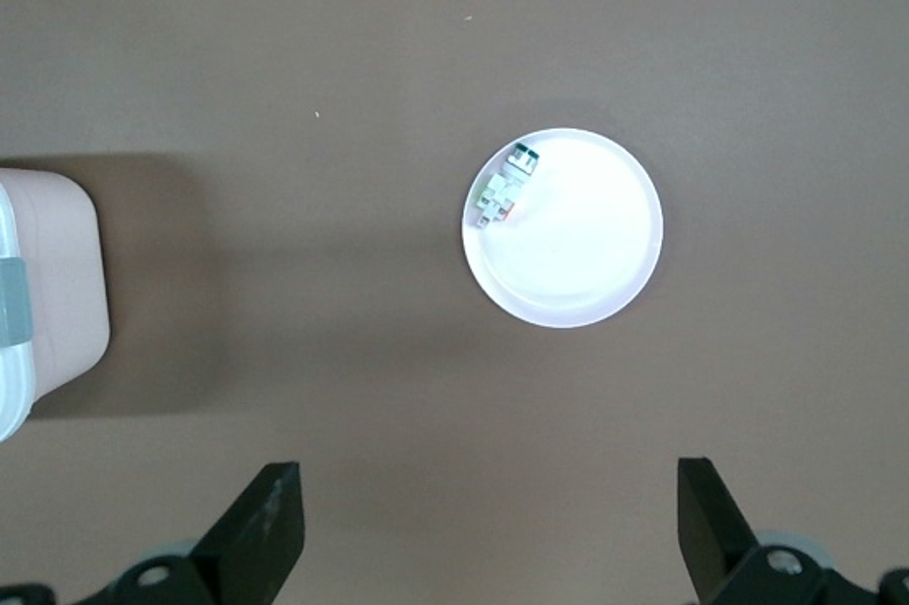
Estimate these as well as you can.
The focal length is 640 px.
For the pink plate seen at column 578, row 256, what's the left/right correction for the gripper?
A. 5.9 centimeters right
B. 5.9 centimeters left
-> A
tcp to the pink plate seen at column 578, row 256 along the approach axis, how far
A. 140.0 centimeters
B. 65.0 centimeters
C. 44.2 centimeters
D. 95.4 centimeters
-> C
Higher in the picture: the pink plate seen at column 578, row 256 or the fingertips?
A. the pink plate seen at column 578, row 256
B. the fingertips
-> A
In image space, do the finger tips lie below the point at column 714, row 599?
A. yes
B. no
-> B
